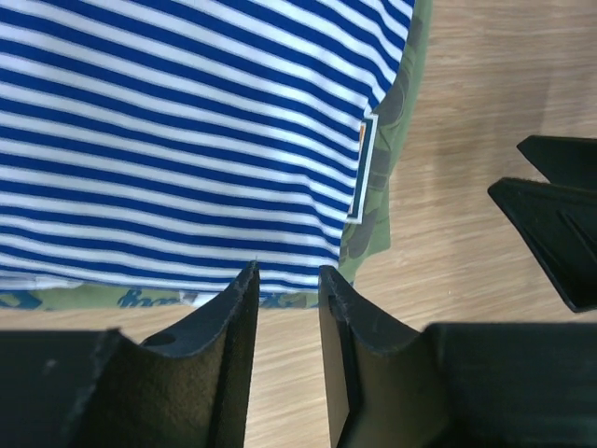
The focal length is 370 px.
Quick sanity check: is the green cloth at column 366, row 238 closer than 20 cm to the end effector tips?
Yes

